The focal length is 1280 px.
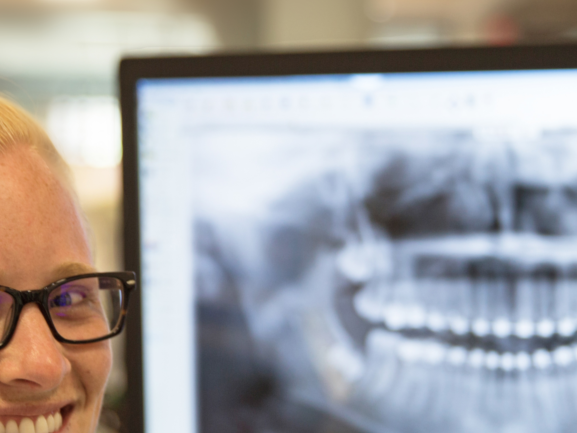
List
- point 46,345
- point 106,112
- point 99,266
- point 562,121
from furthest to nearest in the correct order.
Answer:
1. point 106,112
2. point 99,266
3. point 562,121
4. point 46,345

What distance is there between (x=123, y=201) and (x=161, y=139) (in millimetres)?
67

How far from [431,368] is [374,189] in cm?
17

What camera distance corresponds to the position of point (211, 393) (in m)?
1.17

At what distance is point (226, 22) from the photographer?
11.0 feet

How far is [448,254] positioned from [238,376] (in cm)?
22

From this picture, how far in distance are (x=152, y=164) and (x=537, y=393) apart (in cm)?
41

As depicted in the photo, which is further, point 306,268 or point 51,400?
point 306,268

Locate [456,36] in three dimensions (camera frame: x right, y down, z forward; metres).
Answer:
(0.42, -0.45, 3.20)

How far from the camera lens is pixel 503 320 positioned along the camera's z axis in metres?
1.09

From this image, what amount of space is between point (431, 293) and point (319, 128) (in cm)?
18

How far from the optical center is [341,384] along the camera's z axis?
114 cm

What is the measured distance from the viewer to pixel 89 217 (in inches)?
63.0

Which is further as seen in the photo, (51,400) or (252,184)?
(252,184)

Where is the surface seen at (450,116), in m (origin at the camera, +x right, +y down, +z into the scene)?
(0.14, -0.09, 1.11)

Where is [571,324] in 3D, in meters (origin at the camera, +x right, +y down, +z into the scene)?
(0.24, 0.09, 1.08)

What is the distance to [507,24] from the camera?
10.7 ft

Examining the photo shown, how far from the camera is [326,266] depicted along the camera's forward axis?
114 centimetres

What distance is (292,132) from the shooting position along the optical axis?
1.15 m

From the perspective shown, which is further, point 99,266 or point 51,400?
point 99,266

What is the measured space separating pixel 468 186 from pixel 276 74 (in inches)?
7.8

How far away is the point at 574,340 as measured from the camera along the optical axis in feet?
3.53

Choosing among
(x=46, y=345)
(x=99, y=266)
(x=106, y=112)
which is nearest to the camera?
(x=46, y=345)
